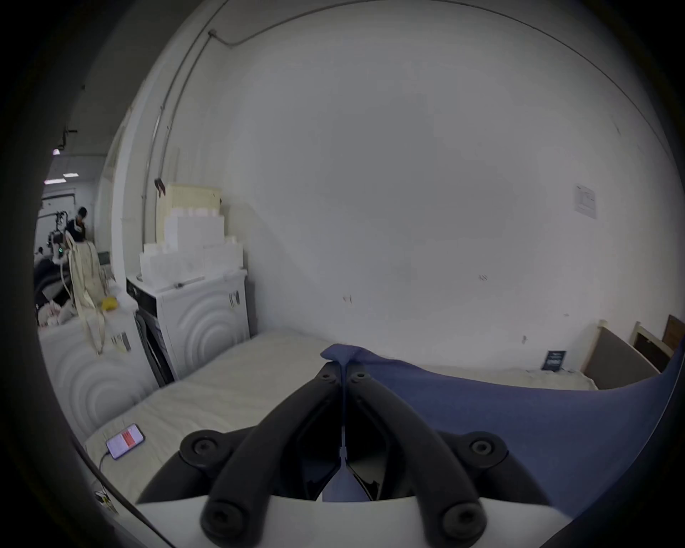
* **the spot at (297, 387) camera distance:** 67.3cm
* **distance from the spot at (476, 120) to the spot at (309, 415):** 124.9cm
* **depth reading for the spot at (219, 183):** 133.9cm
* **depth to the spot at (294, 350):** 91.8cm
* **range to the spot at (198, 306):** 77.4cm
* **farther from viewpoint the spot at (309, 415) vs the spot at (476, 120):** the spot at (476, 120)
* **lens-to-spot at (397, 357) distance:** 100.7cm
